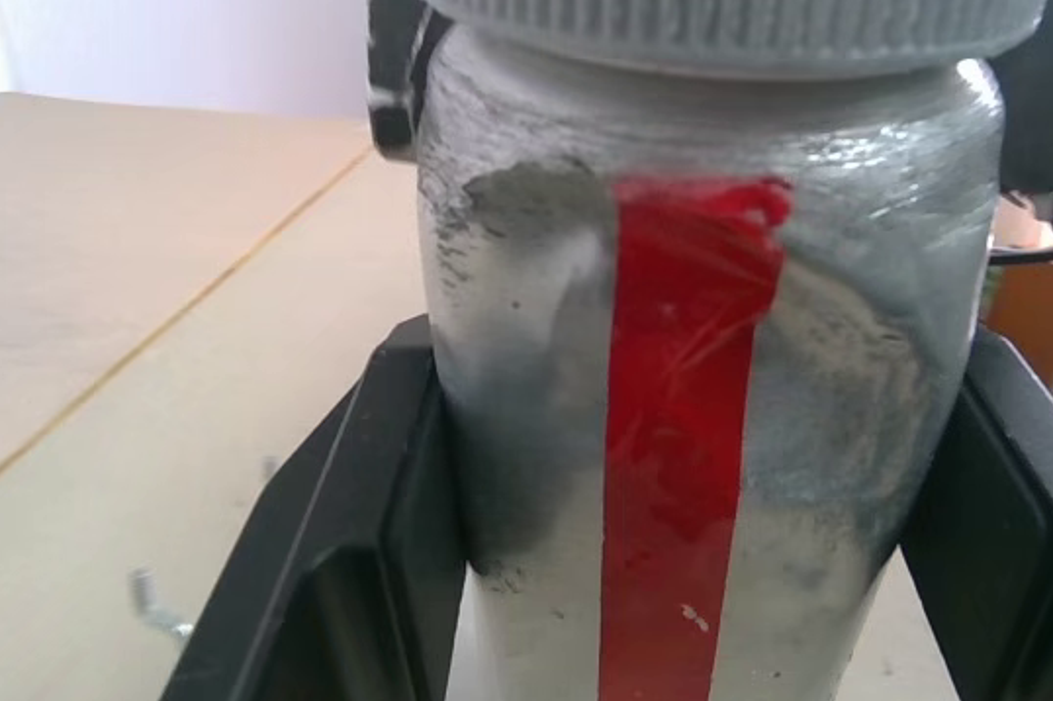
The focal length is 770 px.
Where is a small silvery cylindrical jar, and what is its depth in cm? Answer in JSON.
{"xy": [709, 126], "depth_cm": 5.5}
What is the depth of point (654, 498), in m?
0.066
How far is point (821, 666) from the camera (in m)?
0.084
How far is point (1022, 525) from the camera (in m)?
0.061
